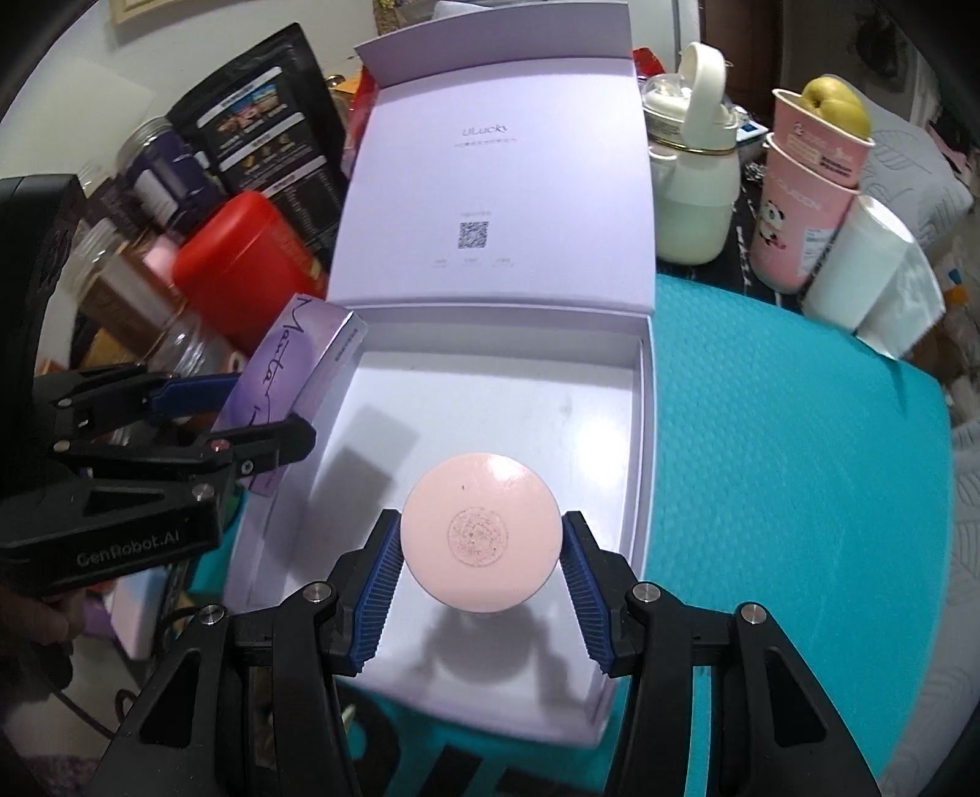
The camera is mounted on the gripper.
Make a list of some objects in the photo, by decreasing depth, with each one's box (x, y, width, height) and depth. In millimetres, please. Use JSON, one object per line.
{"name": "lavender cardboard box", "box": [225, 2, 430, 744], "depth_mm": 215}
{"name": "red plastic jar", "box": [173, 192, 153, 164], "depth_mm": 212}

